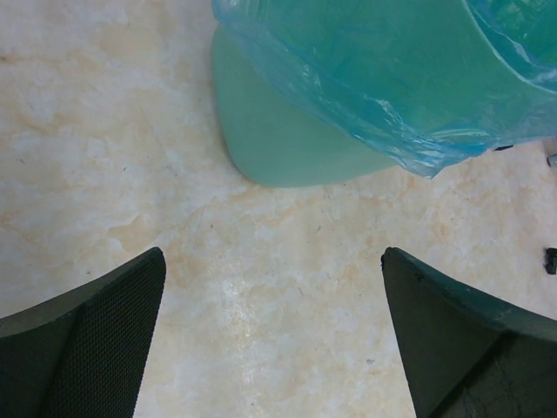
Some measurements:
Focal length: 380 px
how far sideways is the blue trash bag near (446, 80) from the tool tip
Right 3.0 inches
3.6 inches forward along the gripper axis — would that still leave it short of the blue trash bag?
Nope
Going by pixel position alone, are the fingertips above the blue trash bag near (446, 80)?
Nope
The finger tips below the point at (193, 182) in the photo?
Yep
